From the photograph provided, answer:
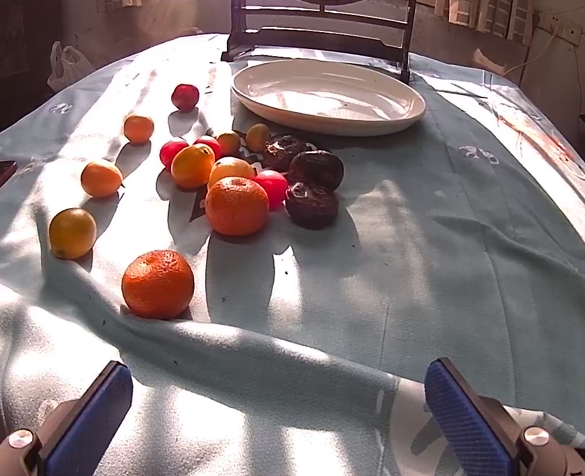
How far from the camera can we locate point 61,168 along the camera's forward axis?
1.088ft

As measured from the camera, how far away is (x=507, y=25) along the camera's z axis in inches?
32.70

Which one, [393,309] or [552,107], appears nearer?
[393,309]

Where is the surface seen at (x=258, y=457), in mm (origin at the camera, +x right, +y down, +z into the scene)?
(-14, 95, 131)

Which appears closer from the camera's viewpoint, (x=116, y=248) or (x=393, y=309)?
(x=393, y=309)

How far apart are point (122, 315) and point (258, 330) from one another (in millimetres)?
82

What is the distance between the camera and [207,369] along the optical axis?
169 millimetres

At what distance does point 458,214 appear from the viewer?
28.9 cm

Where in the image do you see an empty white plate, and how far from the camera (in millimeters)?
(328,96), 476 millimeters

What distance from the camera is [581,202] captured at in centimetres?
32.3

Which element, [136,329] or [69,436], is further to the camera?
[136,329]

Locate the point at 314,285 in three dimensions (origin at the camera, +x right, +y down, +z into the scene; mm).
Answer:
(14, 31, 226)

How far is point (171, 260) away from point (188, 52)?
677 millimetres

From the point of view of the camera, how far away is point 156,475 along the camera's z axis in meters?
0.120

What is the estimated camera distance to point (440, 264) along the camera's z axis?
0.241 m

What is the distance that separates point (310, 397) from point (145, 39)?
1.604m

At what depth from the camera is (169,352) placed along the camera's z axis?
0.582 ft

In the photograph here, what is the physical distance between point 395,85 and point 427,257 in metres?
0.352
